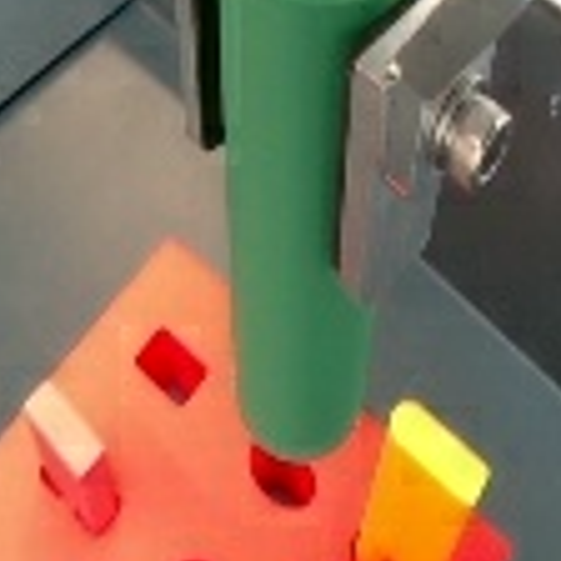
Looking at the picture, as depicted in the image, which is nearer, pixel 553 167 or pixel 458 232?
pixel 553 167

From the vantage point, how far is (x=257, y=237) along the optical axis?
0.148 m

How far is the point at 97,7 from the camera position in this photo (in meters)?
0.604

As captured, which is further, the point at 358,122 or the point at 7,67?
the point at 7,67

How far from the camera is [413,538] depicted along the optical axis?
12.99 inches

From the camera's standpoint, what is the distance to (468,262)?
497mm

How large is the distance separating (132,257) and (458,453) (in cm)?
28.0

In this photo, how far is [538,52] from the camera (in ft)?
1.302

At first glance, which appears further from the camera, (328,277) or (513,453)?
(513,453)

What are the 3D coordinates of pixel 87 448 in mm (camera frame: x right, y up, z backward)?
(-86, -56, -343)

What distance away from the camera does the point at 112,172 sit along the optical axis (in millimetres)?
546

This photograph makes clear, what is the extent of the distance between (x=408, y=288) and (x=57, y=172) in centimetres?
24.8

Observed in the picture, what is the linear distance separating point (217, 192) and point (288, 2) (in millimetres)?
430

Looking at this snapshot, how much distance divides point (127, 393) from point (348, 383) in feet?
0.850

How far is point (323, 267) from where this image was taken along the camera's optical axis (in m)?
0.149

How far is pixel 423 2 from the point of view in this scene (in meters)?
0.116

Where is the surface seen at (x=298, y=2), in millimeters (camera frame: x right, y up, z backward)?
(3, 30, -115)

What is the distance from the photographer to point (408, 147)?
11.5 cm

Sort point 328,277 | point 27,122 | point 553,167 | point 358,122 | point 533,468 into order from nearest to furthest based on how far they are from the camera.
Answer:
point 358,122
point 328,277
point 553,167
point 533,468
point 27,122

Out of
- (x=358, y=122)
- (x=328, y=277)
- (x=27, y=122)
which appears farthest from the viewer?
(x=27, y=122)

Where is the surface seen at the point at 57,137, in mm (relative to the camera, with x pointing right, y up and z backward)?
(-159, 76, -557)

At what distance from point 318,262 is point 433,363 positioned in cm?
35.4

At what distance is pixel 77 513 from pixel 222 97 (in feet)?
0.918
